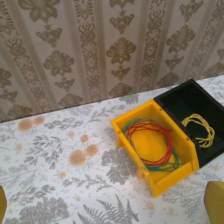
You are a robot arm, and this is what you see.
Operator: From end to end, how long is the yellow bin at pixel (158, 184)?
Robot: roughly 18.0 centimetres
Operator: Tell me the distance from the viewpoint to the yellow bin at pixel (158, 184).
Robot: roughly 39.6 centimetres
